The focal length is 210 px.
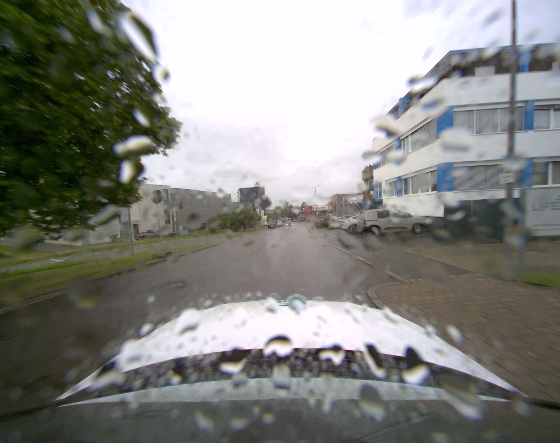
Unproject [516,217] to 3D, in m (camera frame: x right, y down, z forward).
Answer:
(5.18, -0.07, 4.67)

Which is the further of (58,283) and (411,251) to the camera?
(411,251)

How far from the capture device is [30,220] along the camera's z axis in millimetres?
4199

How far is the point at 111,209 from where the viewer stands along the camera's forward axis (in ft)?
23.2

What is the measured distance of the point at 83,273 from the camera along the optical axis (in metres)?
6.55

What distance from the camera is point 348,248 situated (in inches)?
393

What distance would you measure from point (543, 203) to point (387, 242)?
20.9 feet

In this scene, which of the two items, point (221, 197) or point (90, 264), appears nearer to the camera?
point (90, 264)

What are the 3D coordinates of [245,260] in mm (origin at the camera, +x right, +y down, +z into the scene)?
(-1525, 1563, 8214)

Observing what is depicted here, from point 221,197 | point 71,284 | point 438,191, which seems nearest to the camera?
point 71,284

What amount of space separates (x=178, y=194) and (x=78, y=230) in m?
33.5

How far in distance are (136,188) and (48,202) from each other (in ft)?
7.06

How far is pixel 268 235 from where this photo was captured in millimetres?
22527

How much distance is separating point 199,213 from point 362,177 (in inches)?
1252

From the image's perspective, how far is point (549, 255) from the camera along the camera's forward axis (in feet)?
21.6

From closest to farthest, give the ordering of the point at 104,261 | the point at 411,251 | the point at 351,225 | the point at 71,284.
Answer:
the point at 71,284, the point at 411,251, the point at 104,261, the point at 351,225

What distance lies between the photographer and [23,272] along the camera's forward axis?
7.49 meters

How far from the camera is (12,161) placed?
349 cm

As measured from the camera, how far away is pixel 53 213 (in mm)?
5103

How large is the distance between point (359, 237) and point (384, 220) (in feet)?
6.17

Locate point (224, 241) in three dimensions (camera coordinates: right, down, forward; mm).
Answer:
(-4677, 1648, 16390)

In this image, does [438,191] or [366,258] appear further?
[438,191]

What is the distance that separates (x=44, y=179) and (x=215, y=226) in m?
22.6
